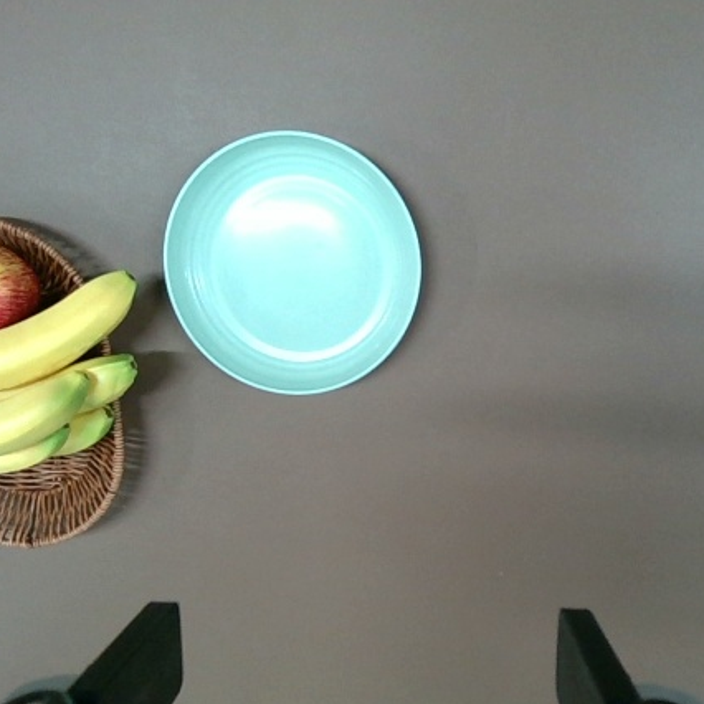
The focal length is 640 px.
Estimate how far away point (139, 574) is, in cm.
60.0
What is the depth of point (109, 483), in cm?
54.0
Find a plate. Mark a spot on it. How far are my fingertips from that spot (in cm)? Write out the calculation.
Where the fingertips would meet: pixel (369, 644), depth ≈ 16.4 cm
Plate: pixel (293, 247), depth ≈ 50.3 cm
Ahead = object depth − fingertip depth = 50.3 − 16.4 = 33.9 cm
Right of the fingertips ≈ -8.1 cm
Down from the fingertips ≈ -18.4 cm
Straight-line distance = √(ahead² + right² + down²) = √(33.9² + (-8.1)² + (-18.4)²) = 39.4 cm
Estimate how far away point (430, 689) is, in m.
0.623
